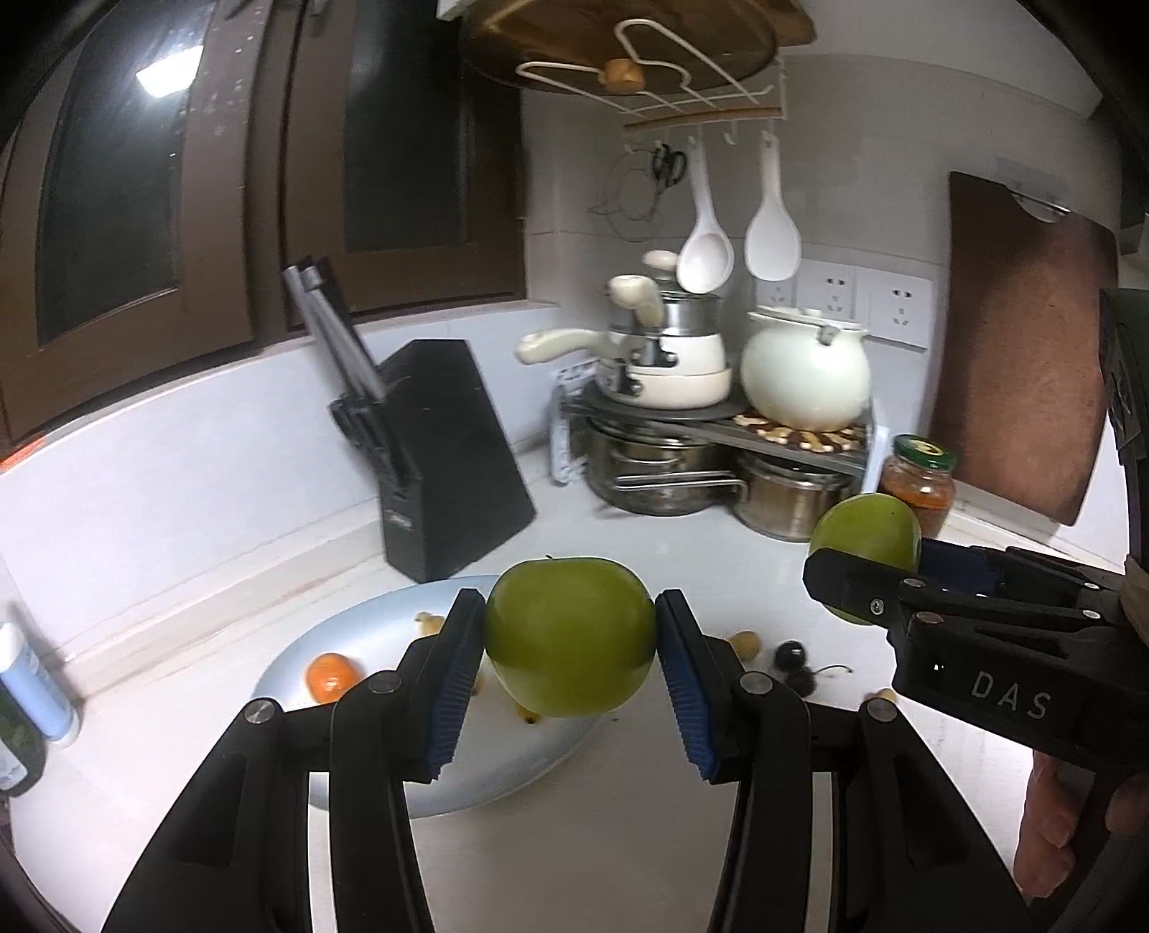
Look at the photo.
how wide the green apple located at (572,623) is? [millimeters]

42 mm

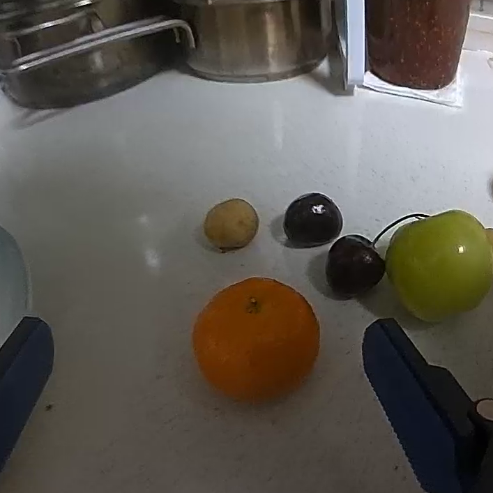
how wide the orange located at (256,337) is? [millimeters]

45 mm

